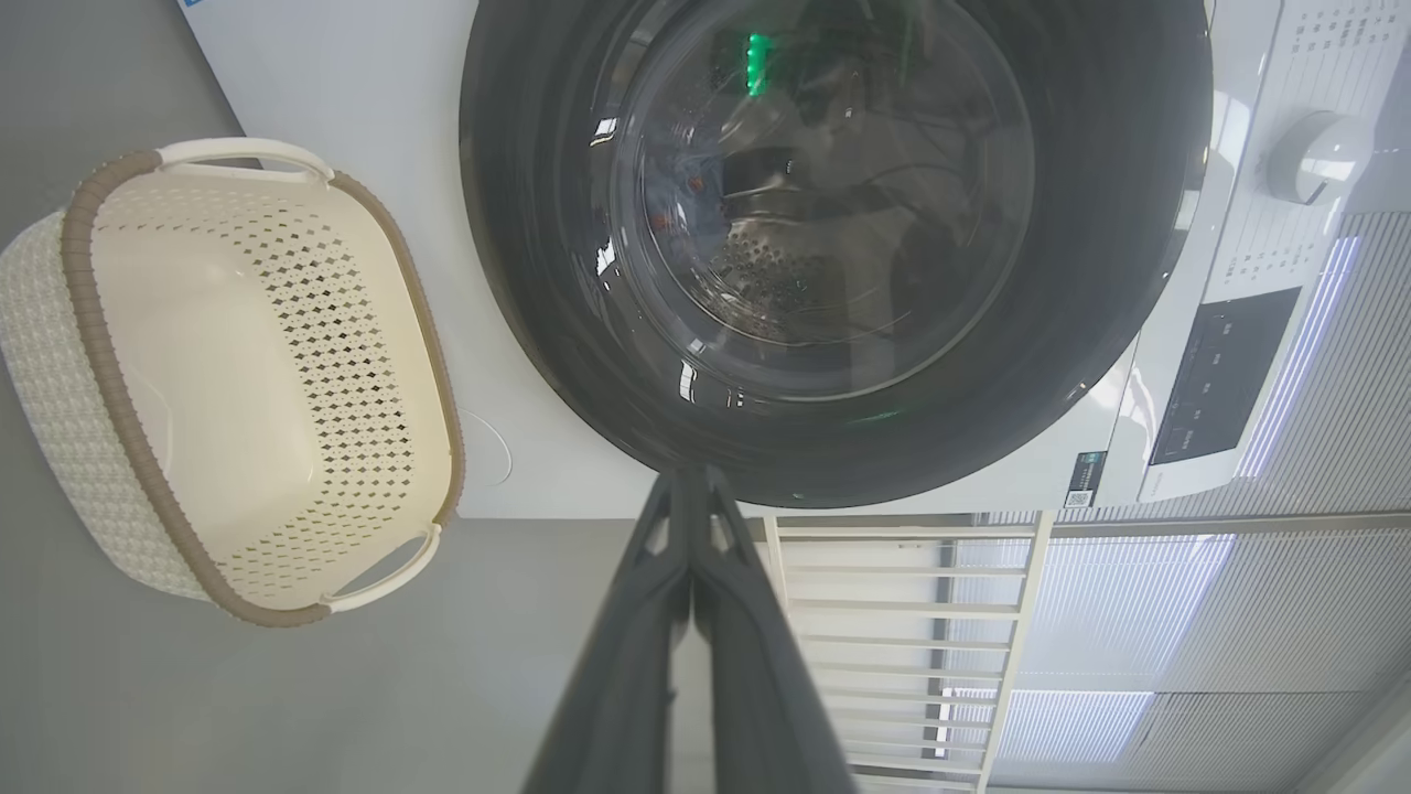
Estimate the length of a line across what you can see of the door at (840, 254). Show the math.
Physical size ≈ 46.0 cm
Opposite edges: (478, 254), (1169, 254)
Apparent size = 1169 - 478 = 691 px
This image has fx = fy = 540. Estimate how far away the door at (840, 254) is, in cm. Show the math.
Distance from the camera = focal length × physical size / apparent size = 540 × 46.0 / 691 = 35.9 cm
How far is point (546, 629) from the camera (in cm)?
84.8
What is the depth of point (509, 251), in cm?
40.2
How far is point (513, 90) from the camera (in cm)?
35.1
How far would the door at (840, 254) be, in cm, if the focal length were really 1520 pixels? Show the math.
Distance from the camera = focal length × physical size / apparent size = 1520 × 46.0 / 691 = 101.2 cm
